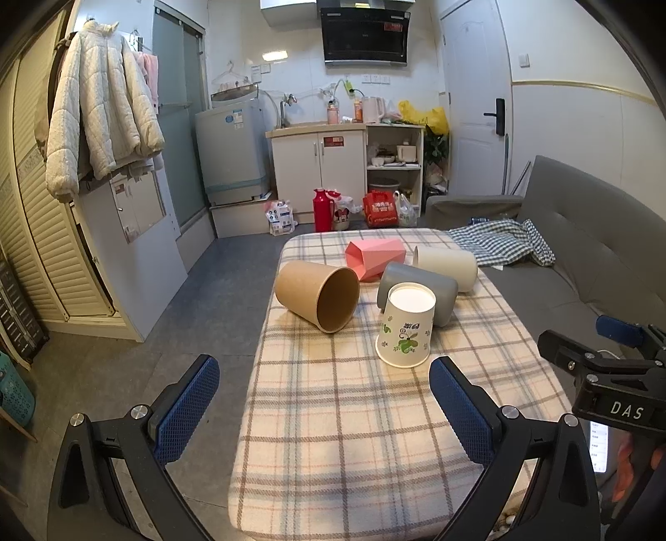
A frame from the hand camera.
[request] Camera distance of the spot at (x=249, y=495)?
[reply] Around 0.170 metres.
[request] Camera distance of the cream cup near (x=448, y=269)?
[reply] Around 0.361 metres.
[request] Camera distance of the plaid-covered table near (x=354, y=437)?
[reply] Around 0.220 metres.
[request] Camera distance of the grey cup near (x=419, y=274)?
[reply] Around 0.327 metres.
[request] Camera distance of the pink faceted cup near (x=375, y=258)?
[reply] Around 0.418 metres.
